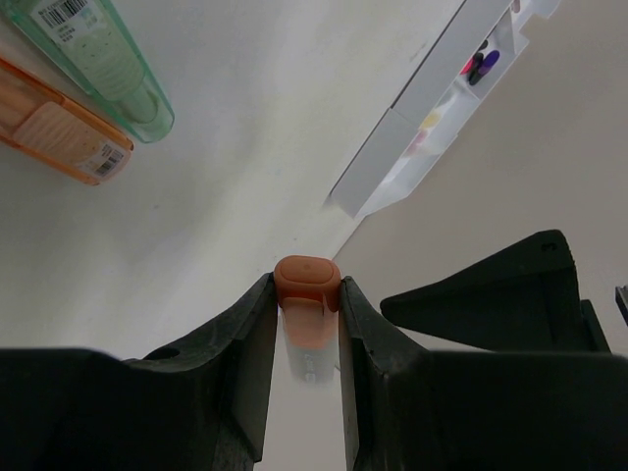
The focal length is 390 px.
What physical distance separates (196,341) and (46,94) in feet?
0.343

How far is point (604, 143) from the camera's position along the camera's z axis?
0.560 meters

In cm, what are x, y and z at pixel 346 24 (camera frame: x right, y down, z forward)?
(1.6, -13.5, 24.8)

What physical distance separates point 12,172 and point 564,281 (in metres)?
0.219

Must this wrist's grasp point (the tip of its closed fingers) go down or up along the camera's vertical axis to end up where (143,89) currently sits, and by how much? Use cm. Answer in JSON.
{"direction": "up", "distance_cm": 7.6}

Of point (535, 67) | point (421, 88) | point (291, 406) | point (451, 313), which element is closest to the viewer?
point (451, 313)

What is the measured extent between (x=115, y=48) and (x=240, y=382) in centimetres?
11.9

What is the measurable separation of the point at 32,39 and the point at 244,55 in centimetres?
10.3

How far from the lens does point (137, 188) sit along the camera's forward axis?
0.682ft

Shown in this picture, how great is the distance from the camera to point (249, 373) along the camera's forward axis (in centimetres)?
8.9

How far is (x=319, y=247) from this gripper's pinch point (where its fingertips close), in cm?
50.5

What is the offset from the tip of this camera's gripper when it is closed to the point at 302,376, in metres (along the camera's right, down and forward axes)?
(-0.005, 0.056, 0.051)

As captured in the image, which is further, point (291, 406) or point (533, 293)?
point (291, 406)

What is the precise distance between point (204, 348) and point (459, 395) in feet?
0.192

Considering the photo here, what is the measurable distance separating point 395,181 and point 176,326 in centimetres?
45.4

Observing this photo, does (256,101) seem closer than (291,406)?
Yes

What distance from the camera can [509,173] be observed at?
0.631 metres

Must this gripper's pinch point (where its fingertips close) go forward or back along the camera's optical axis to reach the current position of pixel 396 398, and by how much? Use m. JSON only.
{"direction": "back", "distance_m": 0.104}

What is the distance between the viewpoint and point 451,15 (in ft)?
1.220

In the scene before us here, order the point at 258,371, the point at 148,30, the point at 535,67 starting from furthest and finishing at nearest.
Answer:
the point at 535,67 > the point at 148,30 > the point at 258,371

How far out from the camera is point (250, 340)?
90mm

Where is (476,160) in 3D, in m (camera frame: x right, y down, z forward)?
(0.262, -0.123, 0.654)

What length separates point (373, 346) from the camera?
7.8cm

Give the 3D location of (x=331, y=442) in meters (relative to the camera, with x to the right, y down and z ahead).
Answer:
(0.016, 0.390, 0.712)

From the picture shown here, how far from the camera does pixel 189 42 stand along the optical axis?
0.548ft

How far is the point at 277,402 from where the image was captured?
2.362 ft

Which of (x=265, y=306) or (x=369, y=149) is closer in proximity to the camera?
(x=265, y=306)
